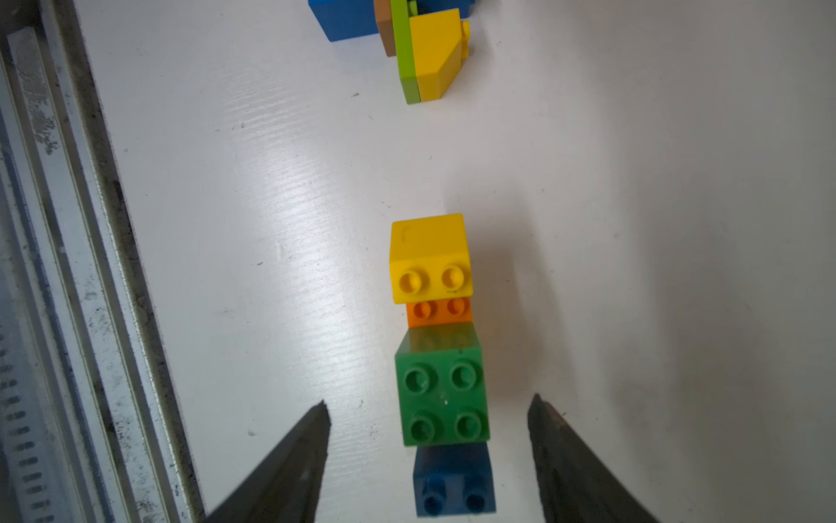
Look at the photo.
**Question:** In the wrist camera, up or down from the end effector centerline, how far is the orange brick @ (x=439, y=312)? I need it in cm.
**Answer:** 0.4 cm up

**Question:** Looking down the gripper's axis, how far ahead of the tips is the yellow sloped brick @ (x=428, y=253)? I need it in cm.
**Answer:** 5.2 cm

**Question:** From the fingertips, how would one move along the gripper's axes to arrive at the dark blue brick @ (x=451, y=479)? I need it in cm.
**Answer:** 1.1 cm right; 4.1 cm down; 0.7 cm forward

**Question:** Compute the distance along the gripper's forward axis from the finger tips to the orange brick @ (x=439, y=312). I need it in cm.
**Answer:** 5.2 cm

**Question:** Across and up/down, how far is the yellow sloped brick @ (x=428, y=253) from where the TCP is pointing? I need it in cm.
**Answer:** 0.2 cm right; 3.3 cm up

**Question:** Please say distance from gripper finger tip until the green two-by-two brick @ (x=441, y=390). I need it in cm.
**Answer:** 1.8 cm

